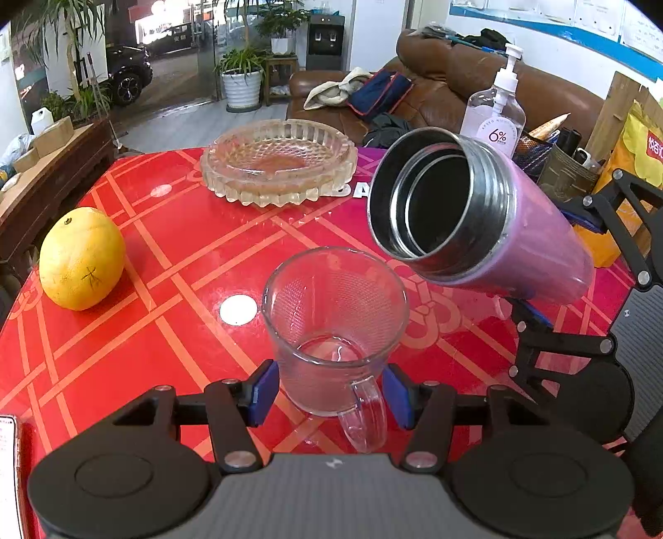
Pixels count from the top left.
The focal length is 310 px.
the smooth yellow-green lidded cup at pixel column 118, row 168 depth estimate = smooth yellow-green lidded cup not found
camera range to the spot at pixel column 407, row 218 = 15 cm
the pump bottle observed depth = 28 cm
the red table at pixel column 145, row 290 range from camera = 25 cm
